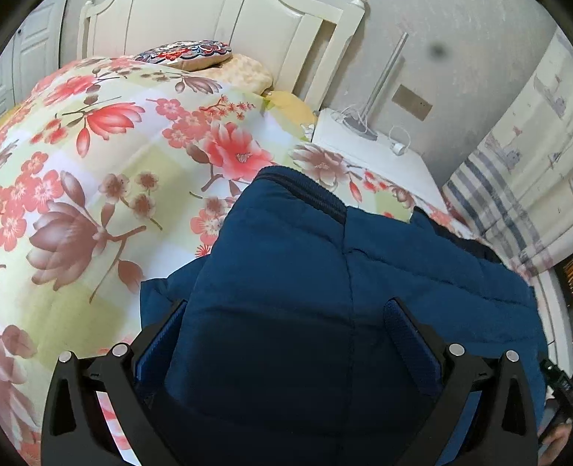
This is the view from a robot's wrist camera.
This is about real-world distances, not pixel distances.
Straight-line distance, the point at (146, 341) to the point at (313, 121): 774mm.
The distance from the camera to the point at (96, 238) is 98mm.
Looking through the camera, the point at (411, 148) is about 883mm away.
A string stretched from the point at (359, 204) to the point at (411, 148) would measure 903mm.
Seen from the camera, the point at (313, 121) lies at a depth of 705mm.
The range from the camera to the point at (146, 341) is 68mm.
